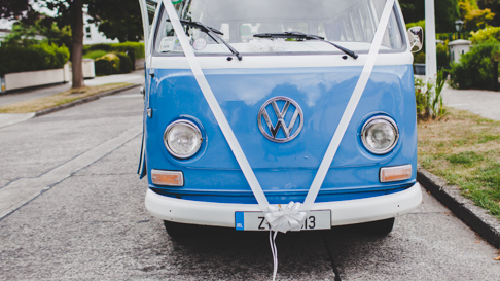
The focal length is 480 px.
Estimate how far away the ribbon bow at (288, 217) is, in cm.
286.9
